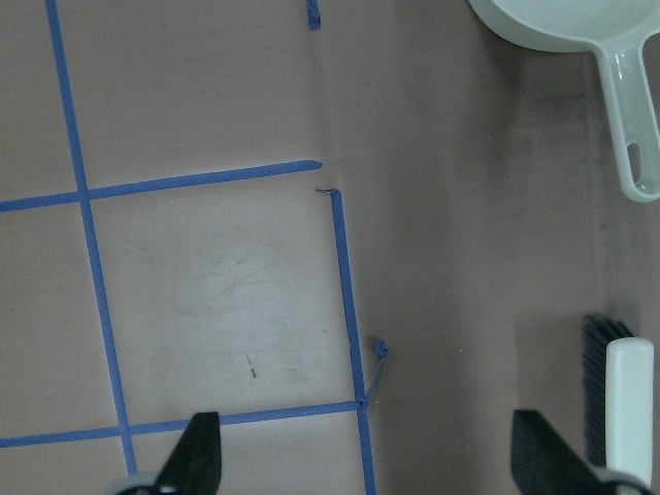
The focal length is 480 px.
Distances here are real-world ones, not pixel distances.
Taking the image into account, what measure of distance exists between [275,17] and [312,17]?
0.112 feet

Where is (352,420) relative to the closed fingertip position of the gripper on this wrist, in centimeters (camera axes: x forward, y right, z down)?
(31.5, 0.7, 11.2)

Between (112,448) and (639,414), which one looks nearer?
(639,414)

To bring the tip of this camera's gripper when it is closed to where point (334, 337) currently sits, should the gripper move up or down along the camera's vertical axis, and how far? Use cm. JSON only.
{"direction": "down", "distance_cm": 2.9}

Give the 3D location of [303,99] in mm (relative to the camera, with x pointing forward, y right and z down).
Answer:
(445, -27, -140)

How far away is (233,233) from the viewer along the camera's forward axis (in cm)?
46.0

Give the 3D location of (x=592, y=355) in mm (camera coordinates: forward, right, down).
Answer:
(459, 250, 102)

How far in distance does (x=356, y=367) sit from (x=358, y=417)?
51 mm

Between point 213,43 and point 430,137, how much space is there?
21.9 cm

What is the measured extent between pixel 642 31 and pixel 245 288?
0.399m

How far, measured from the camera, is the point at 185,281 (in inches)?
18.34

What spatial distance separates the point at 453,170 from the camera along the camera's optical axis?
0.448 m

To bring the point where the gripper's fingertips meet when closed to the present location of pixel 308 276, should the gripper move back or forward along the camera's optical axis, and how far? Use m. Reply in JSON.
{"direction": "forward", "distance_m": 0.302}

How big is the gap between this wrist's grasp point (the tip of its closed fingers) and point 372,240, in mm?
305

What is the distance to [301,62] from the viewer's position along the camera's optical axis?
1.450 ft

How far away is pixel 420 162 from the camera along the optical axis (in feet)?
1.469

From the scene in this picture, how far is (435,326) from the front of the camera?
0.463 meters

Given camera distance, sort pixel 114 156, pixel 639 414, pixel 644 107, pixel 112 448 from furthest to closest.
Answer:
pixel 112 448
pixel 114 156
pixel 639 414
pixel 644 107

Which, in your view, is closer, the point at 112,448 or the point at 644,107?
the point at 644,107

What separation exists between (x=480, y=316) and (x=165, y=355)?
1.019 feet

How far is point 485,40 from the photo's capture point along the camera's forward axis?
436 mm

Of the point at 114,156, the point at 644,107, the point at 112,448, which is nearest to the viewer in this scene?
the point at 644,107

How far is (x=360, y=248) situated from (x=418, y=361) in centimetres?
12.5

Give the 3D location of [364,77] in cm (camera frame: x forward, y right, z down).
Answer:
(44.2, 2.9, -15.9)

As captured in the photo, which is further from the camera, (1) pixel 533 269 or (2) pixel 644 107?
(1) pixel 533 269

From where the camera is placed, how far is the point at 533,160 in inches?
17.51

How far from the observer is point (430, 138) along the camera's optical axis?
44.5 cm
